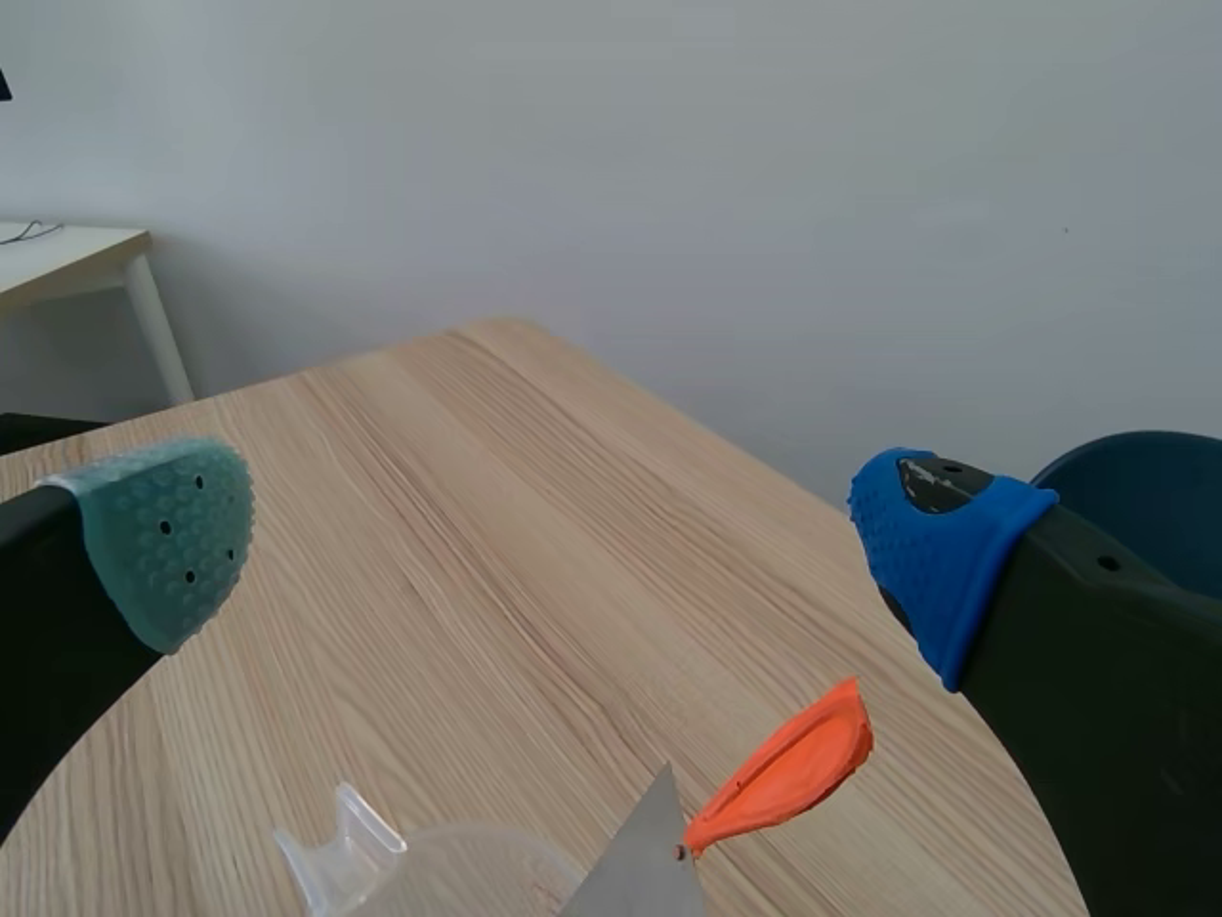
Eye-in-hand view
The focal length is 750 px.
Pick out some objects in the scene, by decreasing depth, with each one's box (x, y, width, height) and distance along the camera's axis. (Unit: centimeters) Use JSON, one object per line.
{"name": "white table", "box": [0, 222, 195, 183], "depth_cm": 91.7}
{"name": "dark blue bin", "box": [1033, 432, 189, 166], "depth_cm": 44.7}
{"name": "clear plastic container", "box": [275, 783, 305, 134], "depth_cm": 30.3}

